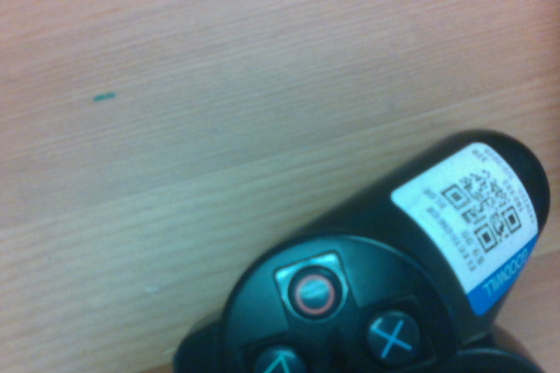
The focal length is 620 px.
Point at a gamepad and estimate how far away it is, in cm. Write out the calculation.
Location: (346, 310)
Edges: (187, 336), (497, 313)
Size in the image = sqrt((497 - 187)^2 + (336 - 313)^2) = 311 px
Physical size: about 6.3 cm
Depth = focal length * physical size / size in the image = 620 * 6.3 / 311 = 12.6 cm
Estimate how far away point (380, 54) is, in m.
0.162
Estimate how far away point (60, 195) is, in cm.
15.8
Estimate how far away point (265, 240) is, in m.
0.160
